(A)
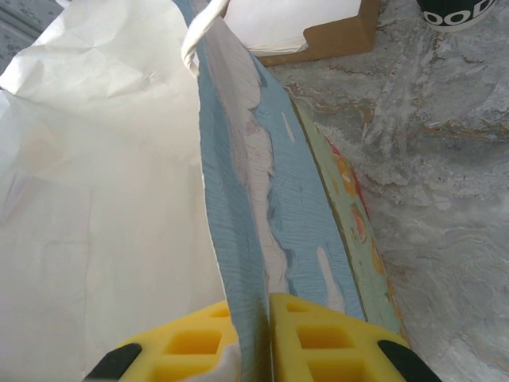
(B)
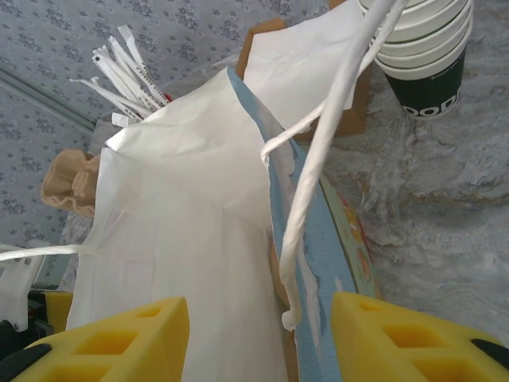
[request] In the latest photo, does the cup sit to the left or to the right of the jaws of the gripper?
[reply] Right
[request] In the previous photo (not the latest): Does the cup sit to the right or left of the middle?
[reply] Right
